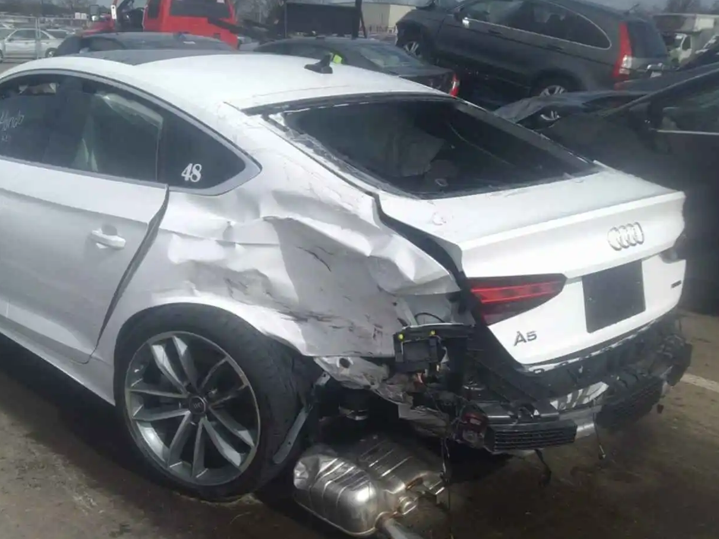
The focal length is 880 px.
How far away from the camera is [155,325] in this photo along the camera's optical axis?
10.8 feet

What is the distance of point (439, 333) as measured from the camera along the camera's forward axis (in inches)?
111

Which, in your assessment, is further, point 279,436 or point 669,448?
point 669,448

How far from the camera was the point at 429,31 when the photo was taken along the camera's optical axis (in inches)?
543

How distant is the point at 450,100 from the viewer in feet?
13.6

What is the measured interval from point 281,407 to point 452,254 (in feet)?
2.71

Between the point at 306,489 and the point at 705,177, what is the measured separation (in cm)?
365

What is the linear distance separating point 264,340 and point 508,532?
1.22 metres

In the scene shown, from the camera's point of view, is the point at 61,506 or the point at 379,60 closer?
the point at 61,506

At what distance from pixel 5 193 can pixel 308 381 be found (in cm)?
186

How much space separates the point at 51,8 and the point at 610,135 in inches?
1829

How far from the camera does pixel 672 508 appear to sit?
361 cm

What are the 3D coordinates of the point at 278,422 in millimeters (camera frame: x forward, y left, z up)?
(3071, 287, -544)

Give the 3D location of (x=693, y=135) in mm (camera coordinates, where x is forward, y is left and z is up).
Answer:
(5767, -2083, 833)

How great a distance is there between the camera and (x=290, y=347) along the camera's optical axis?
10.0 feet

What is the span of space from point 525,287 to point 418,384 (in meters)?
0.46

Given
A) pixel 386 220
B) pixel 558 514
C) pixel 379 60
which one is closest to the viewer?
pixel 386 220

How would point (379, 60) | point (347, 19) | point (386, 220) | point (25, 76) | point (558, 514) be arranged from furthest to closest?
point (347, 19), point (379, 60), point (25, 76), point (558, 514), point (386, 220)

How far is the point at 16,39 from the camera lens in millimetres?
28061

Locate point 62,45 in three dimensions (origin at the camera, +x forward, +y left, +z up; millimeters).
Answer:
(13710, 4671, 3515)

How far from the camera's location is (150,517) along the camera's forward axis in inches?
129

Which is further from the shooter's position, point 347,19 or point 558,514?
point 347,19

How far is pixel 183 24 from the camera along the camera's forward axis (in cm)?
1880
